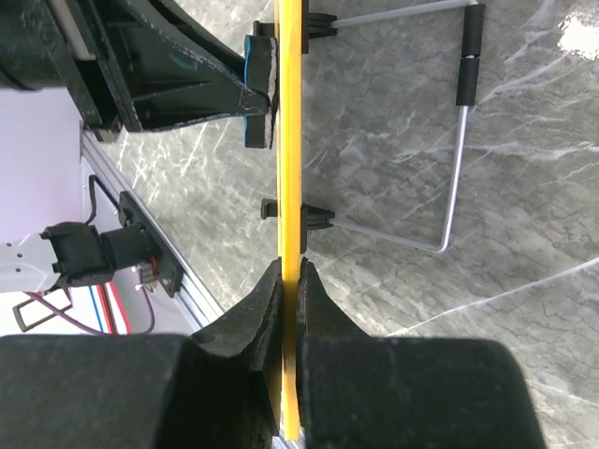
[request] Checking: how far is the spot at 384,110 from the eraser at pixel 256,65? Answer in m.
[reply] 0.096 metres
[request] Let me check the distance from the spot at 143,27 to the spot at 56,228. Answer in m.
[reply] 0.410 metres
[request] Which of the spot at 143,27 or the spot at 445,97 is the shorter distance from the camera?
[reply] the spot at 143,27
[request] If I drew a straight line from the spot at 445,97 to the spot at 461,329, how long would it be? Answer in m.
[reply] 0.156 metres
